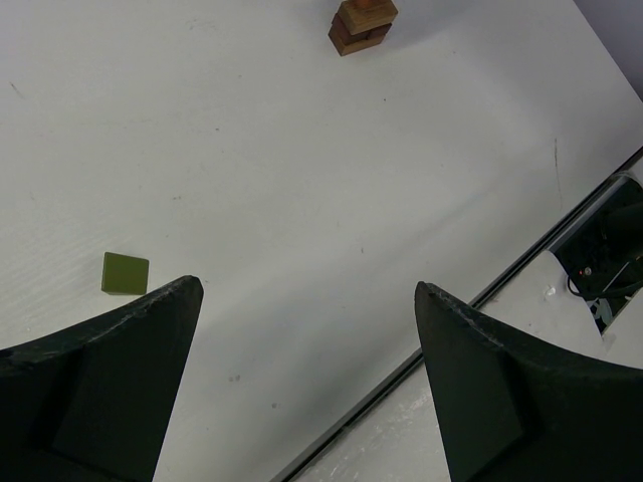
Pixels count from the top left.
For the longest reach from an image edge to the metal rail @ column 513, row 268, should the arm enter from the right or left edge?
left

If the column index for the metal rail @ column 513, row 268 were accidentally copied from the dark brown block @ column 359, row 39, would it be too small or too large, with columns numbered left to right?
too small

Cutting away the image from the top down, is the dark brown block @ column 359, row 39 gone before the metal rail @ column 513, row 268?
yes

